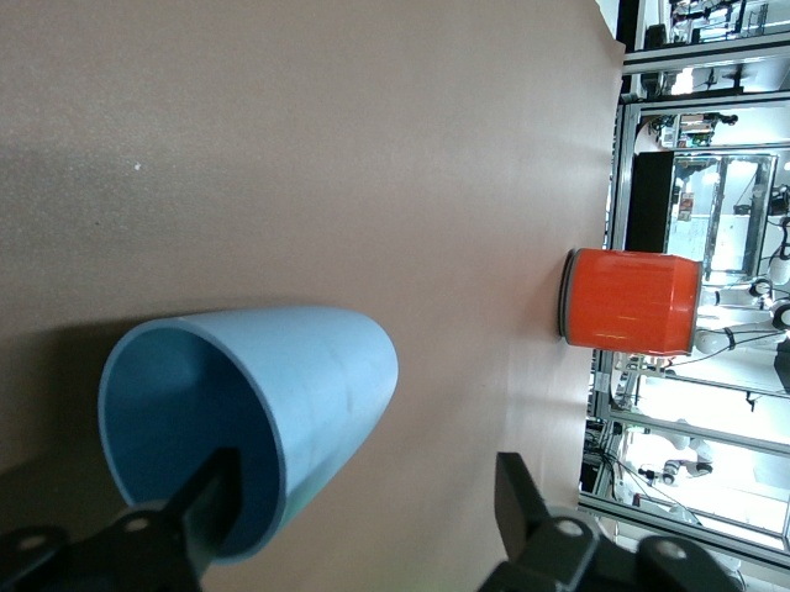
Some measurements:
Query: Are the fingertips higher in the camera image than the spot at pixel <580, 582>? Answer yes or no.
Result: Yes
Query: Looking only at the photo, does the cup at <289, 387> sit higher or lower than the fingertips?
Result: Higher
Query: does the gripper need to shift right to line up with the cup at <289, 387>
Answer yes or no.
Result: No
